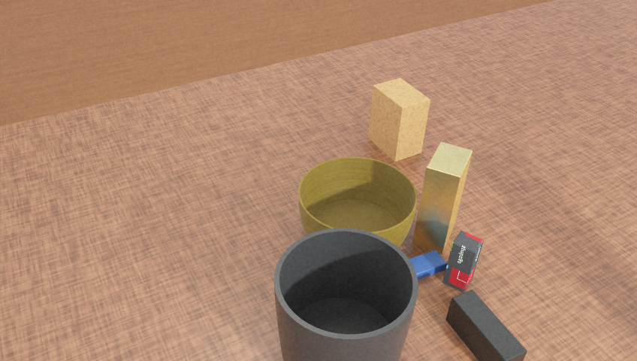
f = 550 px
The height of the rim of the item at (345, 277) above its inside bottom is 0.084 meters.
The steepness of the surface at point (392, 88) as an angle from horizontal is 0 degrees.
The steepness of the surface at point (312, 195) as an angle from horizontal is 79 degrees.
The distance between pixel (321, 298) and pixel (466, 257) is 0.141 meters.
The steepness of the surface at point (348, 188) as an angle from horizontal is 75 degrees.
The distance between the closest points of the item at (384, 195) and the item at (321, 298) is 0.027 meters.
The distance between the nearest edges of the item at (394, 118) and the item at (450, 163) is 0.105 meters.
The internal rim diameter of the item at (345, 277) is 0.105 meters.
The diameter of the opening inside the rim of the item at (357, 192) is 0.118 meters.
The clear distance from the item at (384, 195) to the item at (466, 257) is 0.047 meters.
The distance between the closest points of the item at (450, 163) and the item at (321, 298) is 0.096 meters.
